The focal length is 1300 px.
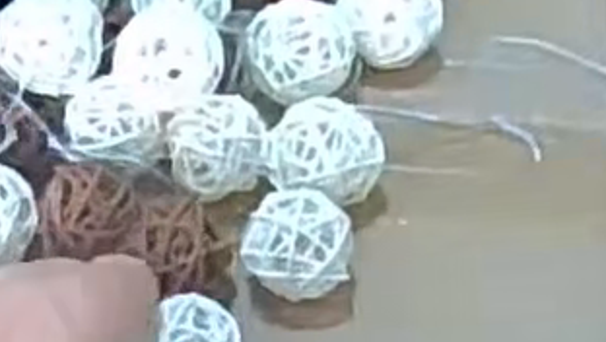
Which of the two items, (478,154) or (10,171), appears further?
(478,154)

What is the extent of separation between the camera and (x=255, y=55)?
1.669 feet

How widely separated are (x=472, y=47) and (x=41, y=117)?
0.604 ft

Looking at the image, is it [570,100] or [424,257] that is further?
[570,100]

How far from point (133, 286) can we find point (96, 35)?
0.430 feet

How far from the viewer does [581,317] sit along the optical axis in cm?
45.7

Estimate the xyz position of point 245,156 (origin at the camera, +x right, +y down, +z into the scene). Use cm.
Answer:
(-2.1, -0.5, 47.2)

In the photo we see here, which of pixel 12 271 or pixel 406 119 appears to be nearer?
pixel 12 271

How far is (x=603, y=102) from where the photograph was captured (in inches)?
20.75

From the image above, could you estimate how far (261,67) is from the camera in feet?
1.667

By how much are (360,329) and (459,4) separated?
18.0cm

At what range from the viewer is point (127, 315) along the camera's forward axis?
36.3 centimetres

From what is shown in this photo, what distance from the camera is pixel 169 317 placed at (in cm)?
39.8

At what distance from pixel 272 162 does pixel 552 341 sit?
115mm

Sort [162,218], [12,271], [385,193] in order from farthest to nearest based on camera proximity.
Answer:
[385,193] → [162,218] → [12,271]

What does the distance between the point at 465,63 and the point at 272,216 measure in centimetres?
14.1

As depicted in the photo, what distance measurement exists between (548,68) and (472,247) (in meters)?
0.100

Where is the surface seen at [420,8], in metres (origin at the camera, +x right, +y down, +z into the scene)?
(0.045, -0.063, 0.522)

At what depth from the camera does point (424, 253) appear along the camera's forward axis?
18.69 inches

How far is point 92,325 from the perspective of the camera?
0.349 m

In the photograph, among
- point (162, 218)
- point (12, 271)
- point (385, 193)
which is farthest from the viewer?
point (385, 193)

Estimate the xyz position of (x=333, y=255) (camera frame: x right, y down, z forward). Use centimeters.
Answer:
(1.0, 2.9, 44.2)

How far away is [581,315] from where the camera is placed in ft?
1.503
